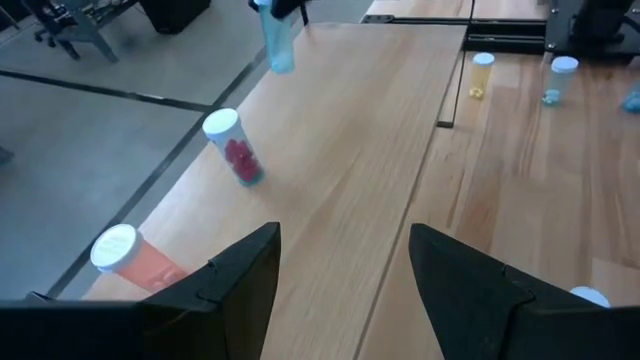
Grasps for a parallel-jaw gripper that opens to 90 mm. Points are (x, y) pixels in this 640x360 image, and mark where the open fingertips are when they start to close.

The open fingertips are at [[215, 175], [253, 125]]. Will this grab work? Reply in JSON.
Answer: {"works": true}

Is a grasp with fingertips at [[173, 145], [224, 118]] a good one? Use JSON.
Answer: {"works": false, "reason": "misses"}

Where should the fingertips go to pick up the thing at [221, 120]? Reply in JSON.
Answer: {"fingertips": [[208, 164], [263, 134]]}

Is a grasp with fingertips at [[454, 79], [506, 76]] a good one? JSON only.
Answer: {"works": true}

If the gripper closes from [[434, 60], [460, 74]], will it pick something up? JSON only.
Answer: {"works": false, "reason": "misses"}

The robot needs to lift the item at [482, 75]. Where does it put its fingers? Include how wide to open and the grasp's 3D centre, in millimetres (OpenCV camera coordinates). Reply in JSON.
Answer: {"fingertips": [[465, 69], [493, 85]], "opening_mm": 54, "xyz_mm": [227, -152, 465]}

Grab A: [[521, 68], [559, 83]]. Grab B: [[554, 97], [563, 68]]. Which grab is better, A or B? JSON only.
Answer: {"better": "B", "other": "finger_hits_object"}

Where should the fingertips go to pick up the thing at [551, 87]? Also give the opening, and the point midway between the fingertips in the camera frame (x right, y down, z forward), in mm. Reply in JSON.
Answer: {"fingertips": [[537, 79], [578, 86]], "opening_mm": 47, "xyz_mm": [312, -133, 426]}

